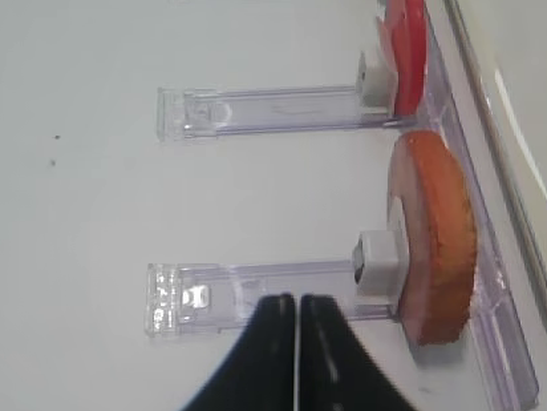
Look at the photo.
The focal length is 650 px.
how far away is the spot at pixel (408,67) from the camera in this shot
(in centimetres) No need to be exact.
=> 37 cm.
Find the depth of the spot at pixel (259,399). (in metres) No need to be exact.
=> 0.08 m.
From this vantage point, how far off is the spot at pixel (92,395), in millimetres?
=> 334 mm.
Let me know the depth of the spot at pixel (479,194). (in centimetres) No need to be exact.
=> 38 cm.
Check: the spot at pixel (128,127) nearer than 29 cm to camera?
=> No.
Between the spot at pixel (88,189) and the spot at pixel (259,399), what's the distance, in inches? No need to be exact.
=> 13 in.
